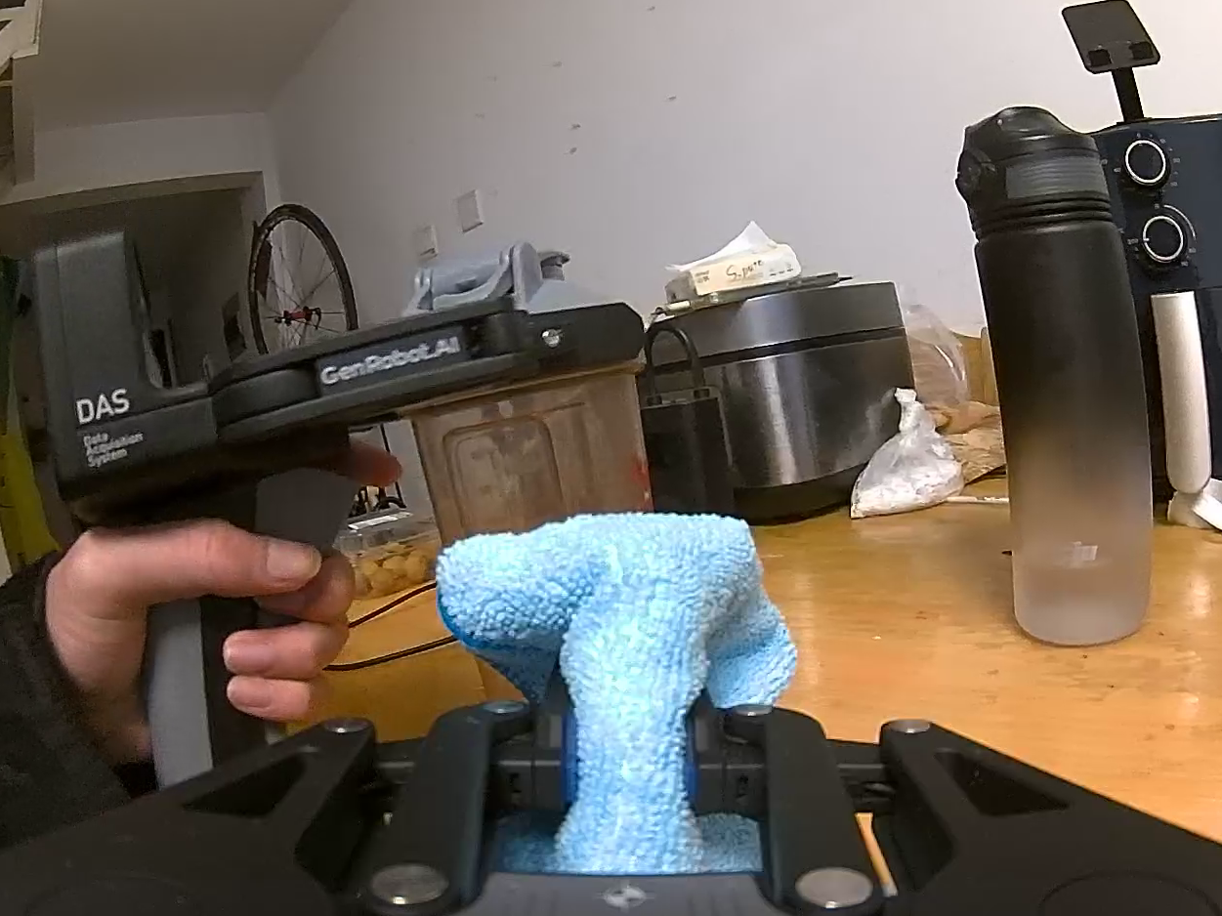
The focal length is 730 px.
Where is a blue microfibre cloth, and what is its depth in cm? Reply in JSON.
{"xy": [648, 614], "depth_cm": 10.7}
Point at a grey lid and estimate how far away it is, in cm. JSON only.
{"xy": [805, 314], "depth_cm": 61.2}
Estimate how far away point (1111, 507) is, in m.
0.268
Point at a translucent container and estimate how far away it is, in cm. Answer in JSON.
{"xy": [512, 460], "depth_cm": 23.8}
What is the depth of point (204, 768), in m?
0.196
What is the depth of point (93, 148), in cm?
208.2
